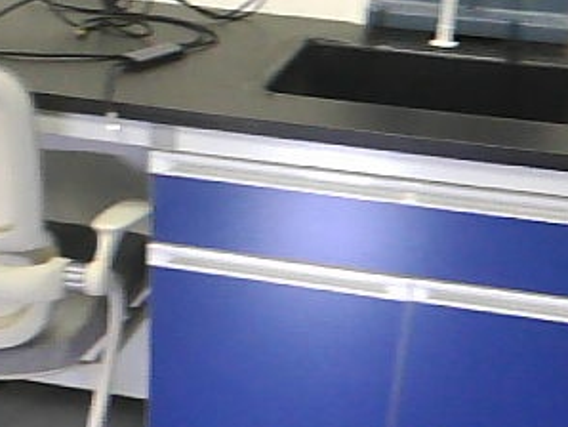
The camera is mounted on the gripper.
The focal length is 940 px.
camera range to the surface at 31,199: 1.21 m.
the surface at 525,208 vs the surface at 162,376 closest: The surface at 525,208.
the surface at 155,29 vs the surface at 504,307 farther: The surface at 155,29.
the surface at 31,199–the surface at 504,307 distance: 0.66 m.
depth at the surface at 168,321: 1.45 m.
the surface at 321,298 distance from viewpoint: 1.38 m.
